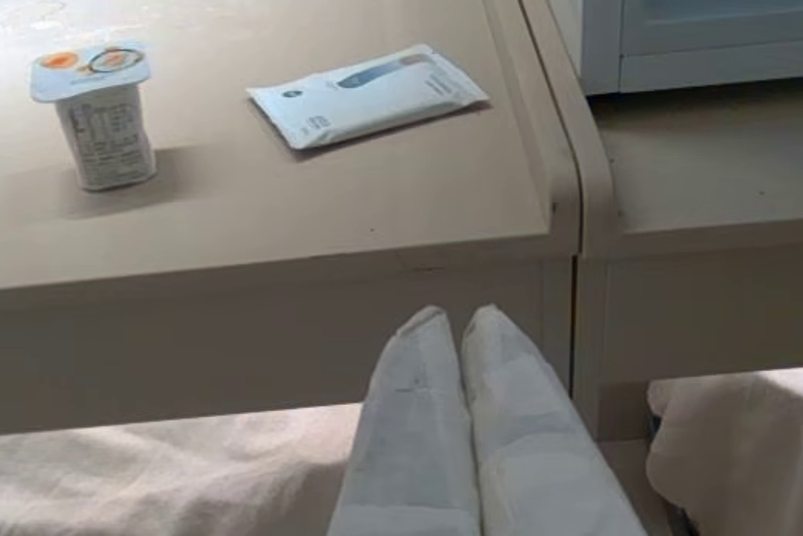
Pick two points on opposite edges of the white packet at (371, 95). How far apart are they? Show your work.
Physical span ≈ 12.4 cm
Edges: (271, 122), (462, 71)
Span in pixels = √((462 − 271)² + (122 − 71)²) = 198 px
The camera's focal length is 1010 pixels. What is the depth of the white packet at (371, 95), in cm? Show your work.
Distance from the camera = focal length × physical span / span in pixels = 1010 × 12.4 / 198 = 63.3 cm
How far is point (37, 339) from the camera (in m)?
0.52
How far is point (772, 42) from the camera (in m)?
0.54
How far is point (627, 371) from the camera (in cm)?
55.7
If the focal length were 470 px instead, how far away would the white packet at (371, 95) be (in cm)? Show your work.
Distance from the camera = focal length × physical span / span in pixels = 470 × 12.4 / 198 = 29.4 cm
